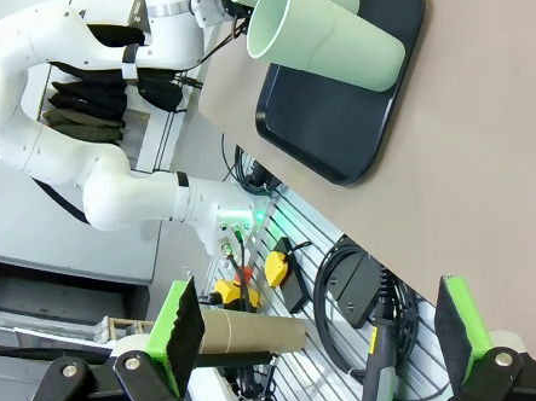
> Check whether the cup at [300, 32] measures more than 20 cm from side to side.
no
> How much length does the cup at [300, 32] have, in cm? A rough figure will do.
The span of the cup at [300, 32] along its longest direction is 17 cm.
